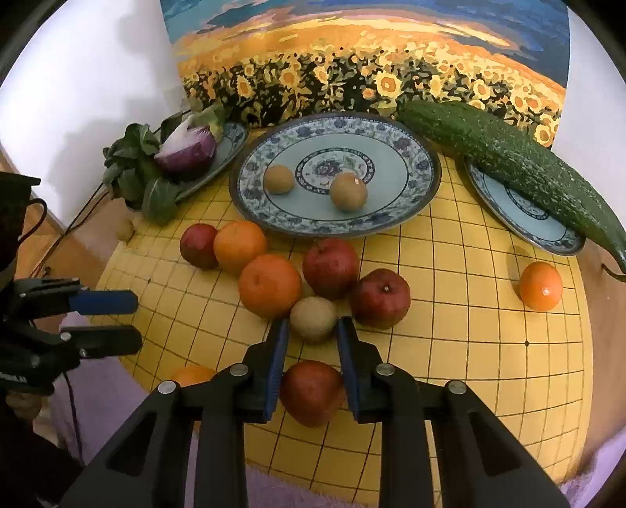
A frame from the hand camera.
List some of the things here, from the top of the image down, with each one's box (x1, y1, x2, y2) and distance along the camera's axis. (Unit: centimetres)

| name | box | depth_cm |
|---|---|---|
| green leafy vegetable | [160, 112, 183, 143] | 21.0 |
| blue floral plate | [230, 113, 441, 237] | 18.0 |
| red onion | [155, 116, 216, 181] | 17.6 |
| blue floral plate | [176, 122, 249, 202] | 25.2 |
| brown round fruit | [263, 165, 295, 194] | 17.2 |
| brown round fruit | [329, 172, 368, 213] | 14.7 |
| green leafy vegetable | [142, 178, 179, 225] | 18.3 |
| orange fruit | [213, 221, 268, 275] | 13.5 |
| orange fruit | [238, 254, 302, 318] | 11.7 |
| brown round fruit | [290, 296, 338, 343] | 11.3 |
| brown round fruit | [280, 360, 345, 428] | 8.8 |
| orange fruit | [171, 363, 216, 387] | 10.0 |

